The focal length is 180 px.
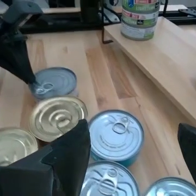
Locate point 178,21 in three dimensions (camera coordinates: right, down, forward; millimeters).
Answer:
(267, -255, 562)

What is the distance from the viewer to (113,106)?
333 mm

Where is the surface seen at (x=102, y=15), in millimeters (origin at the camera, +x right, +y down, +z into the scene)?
(13, -245, 525)

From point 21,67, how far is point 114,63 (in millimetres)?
204

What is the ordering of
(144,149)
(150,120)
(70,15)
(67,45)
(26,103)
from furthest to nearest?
1. (70,15)
2. (67,45)
3. (26,103)
4. (150,120)
5. (144,149)

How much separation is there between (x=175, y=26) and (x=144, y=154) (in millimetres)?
377

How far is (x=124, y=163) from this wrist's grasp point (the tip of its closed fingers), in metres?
0.142

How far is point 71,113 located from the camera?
0.895 ft

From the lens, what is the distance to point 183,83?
1.007ft

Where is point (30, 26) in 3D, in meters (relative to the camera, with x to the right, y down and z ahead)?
(-0.185, -0.198, 0.515)

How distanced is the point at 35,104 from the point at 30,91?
36mm

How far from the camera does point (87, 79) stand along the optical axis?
38.5cm

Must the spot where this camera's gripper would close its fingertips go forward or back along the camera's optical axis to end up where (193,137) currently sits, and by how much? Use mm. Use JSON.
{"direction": "back", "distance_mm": 24}

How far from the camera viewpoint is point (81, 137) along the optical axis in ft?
0.285

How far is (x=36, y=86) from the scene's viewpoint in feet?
1.072

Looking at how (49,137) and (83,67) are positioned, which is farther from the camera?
(83,67)

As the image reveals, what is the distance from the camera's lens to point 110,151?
23.8cm

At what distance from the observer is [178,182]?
0.679 ft

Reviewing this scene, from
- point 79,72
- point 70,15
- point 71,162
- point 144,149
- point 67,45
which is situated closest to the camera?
point 71,162

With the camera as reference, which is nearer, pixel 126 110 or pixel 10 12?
pixel 10 12

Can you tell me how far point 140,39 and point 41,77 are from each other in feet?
0.765

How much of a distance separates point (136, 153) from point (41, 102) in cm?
16.2

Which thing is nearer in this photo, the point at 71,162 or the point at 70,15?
the point at 71,162

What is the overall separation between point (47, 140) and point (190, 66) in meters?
0.301

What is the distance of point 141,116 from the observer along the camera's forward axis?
1.029 ft

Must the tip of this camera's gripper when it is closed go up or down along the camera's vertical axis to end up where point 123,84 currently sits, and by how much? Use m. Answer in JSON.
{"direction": "up", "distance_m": 0.049}

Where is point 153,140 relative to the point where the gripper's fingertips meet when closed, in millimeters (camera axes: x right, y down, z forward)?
(67, 50, 174)
